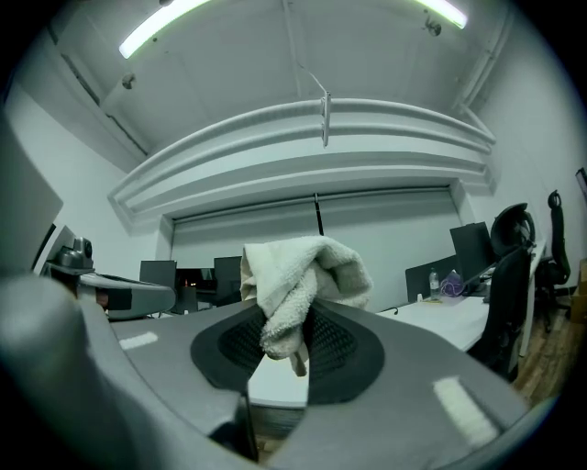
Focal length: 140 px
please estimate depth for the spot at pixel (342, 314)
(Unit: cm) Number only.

7.4

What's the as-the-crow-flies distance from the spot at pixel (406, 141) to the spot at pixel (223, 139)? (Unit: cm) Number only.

122.7

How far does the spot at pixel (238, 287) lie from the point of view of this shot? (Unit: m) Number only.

0.555

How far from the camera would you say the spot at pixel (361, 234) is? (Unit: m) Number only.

0.841

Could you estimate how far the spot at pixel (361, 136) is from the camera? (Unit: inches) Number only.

29.9

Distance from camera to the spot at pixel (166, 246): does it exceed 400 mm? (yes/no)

yes

